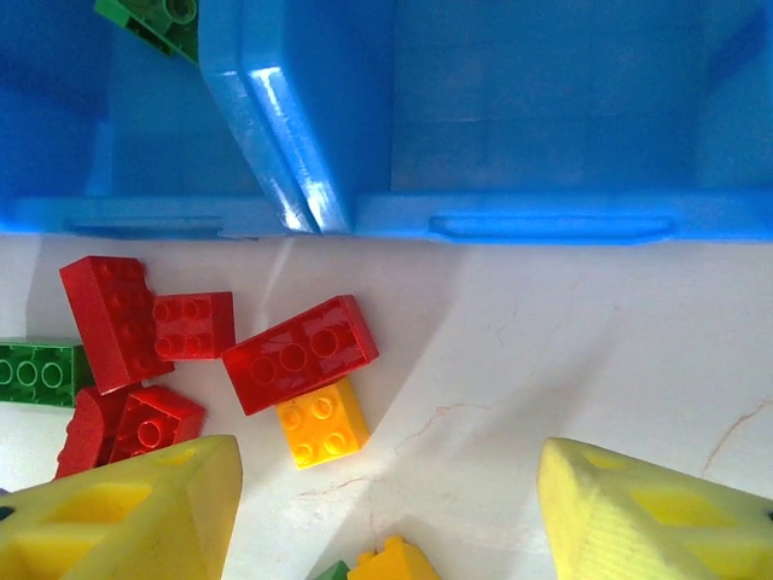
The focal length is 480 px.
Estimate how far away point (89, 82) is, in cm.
23.5
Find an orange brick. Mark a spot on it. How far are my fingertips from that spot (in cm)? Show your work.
Where the fingertips would meet: pixel (391, 459), depth ≈ 9.4 cm
Orange brick: pixel (320, 422), depth ≈ 20.8 cm
Ahead = object depth - fingertip depth = 20.8 - 9.4 = 11.4 cm
Right of the fingertips ≈ -2.9 cm
Down from the fingertips ≈ 2.4 cm
Total distance = √(ahead² + right² + down²) = √(11.4² + (-2.9)² + 2.4²) = 12.0 cm
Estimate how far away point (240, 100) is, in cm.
11.9
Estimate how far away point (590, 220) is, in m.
0.150
